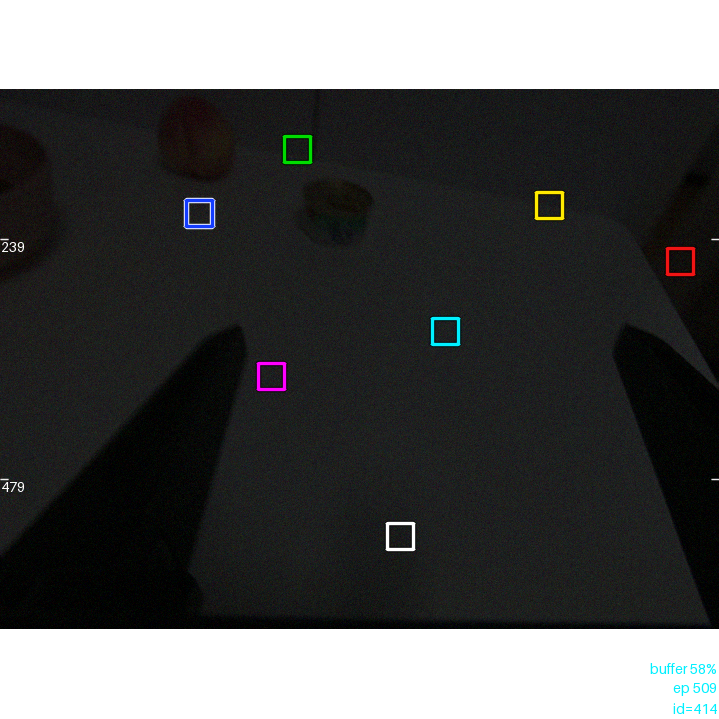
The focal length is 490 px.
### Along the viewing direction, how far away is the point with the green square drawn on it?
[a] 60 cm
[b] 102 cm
a

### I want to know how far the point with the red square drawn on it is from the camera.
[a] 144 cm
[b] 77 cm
a

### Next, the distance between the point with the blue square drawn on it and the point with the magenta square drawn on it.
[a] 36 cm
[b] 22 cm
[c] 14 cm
b

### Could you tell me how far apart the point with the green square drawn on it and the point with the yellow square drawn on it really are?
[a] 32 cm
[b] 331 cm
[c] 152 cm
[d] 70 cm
a

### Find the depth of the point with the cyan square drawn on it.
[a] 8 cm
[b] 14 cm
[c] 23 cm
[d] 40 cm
d

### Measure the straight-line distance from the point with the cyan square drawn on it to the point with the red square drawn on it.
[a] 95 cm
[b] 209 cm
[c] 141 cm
c

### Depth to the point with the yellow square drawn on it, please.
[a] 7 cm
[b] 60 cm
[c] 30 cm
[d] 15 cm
b

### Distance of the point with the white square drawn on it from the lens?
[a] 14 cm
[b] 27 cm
b

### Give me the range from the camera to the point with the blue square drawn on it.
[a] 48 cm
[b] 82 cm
a

